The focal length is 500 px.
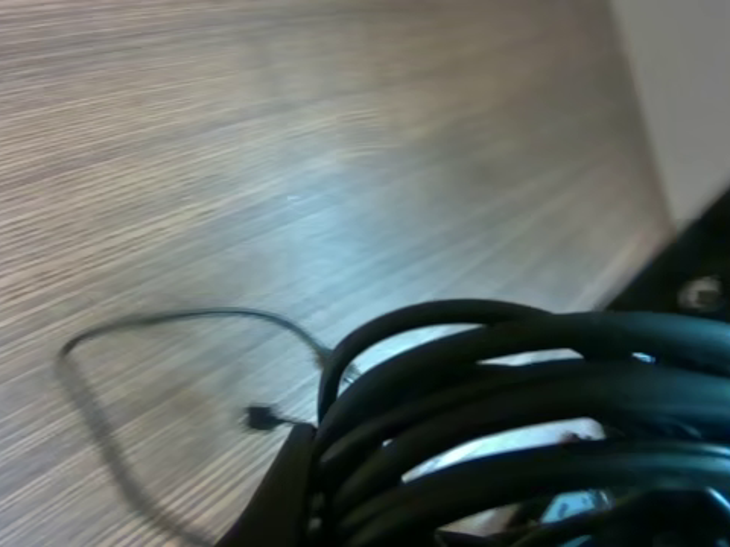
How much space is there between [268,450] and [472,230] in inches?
10.26

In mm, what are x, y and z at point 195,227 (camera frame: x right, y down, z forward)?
(-101, -27, 288)

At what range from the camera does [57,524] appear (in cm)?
23.0

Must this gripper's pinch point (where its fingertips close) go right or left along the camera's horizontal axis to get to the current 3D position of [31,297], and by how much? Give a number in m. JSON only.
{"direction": "left", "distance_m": 0.158}

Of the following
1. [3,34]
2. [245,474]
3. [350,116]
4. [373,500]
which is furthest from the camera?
[350,116]

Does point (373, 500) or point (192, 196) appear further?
point (192, 196)

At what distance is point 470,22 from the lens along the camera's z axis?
477 mm

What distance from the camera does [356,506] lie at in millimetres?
66

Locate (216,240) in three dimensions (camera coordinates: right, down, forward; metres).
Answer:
(-0.090, -0.020, 0.296)

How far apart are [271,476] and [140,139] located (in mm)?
254

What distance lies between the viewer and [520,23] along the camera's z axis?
0.53 metres

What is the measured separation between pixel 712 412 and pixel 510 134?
472 mm

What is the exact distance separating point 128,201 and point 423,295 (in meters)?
0.23

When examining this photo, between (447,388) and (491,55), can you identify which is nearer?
(447,388)

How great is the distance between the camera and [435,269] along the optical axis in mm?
415

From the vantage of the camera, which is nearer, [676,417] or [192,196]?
[676,417]

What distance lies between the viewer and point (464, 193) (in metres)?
0.45

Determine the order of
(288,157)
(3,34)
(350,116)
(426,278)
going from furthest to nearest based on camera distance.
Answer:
(426,278) > (350,116) > (288,157) > (3,34)

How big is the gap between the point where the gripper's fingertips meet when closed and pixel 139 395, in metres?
0.20

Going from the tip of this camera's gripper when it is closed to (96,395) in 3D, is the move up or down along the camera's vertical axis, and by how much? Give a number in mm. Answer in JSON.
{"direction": "down", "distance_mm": 29}

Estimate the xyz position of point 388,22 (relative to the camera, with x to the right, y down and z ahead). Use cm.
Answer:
(1.9, -20.7, 40.6)

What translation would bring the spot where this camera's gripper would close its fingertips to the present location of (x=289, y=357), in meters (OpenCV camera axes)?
(-0.043, 0.021, 0.226)

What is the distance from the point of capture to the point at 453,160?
0.44 meters

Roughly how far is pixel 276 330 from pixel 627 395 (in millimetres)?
267

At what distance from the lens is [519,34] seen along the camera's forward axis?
529 mm

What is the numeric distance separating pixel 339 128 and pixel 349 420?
312 millimetres

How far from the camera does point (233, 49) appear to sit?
0.31 meters
